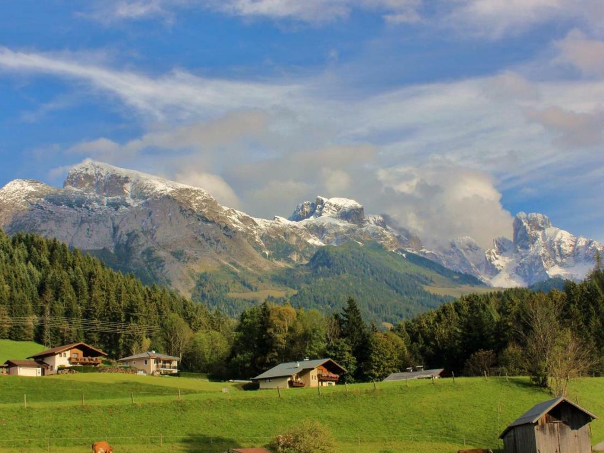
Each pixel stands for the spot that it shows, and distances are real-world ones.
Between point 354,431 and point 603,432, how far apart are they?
2782cm

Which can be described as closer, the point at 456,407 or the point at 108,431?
the point at 108,431

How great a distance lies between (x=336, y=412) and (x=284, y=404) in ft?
19.9

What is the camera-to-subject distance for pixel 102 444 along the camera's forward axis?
56.8 m

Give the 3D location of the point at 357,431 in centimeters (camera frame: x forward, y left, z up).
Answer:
(7131, -563, -2071)

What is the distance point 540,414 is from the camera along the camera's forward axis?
62305mm

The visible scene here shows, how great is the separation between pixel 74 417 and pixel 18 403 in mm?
7331

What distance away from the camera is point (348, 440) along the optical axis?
221ft

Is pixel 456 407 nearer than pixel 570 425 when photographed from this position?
No

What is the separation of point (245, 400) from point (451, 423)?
75.1 ft

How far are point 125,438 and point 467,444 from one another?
32249 millimetres

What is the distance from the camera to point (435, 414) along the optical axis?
77324 mm

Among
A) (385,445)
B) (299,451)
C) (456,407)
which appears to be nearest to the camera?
(299,451)

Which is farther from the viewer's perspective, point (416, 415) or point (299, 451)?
point (416, 415)

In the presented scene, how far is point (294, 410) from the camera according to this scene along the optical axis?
77487 mm

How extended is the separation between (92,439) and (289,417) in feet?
69.0

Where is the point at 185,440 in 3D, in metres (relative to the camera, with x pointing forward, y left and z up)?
(64.04, 10.58, -19.49)

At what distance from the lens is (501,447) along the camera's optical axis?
6839 centimetres

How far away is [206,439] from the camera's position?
213ft

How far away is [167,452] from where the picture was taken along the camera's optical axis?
59.3 m

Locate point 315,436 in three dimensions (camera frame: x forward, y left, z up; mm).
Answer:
(56961, -1118, -17028)

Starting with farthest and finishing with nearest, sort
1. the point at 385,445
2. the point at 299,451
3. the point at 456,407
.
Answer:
the point at 456,407
the point at 385,445
the point at 299,451

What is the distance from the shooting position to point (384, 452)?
63.4 metres
